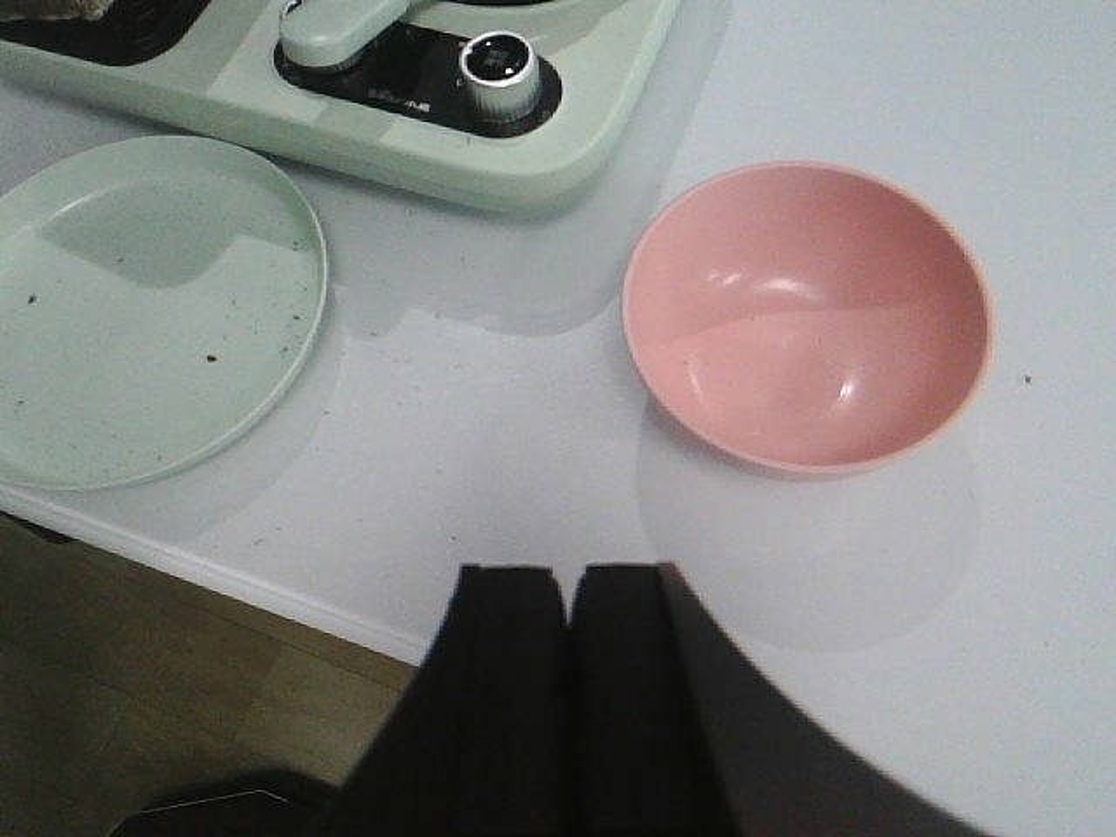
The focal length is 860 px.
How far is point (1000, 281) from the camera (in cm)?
38.6
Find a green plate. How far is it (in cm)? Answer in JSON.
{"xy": [164, 257], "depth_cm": 41.4}
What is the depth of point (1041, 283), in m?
0.38
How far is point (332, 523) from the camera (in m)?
0.36
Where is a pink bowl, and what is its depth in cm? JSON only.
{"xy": [808, 321], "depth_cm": 37.3}
